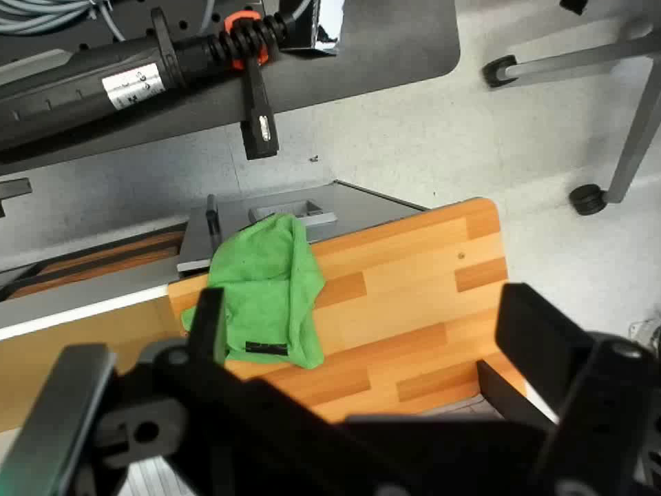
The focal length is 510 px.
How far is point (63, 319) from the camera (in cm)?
58.4
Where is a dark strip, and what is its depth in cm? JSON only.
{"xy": [267, 348], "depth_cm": 56.2}
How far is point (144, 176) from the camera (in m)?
1.08
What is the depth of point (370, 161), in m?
1.12
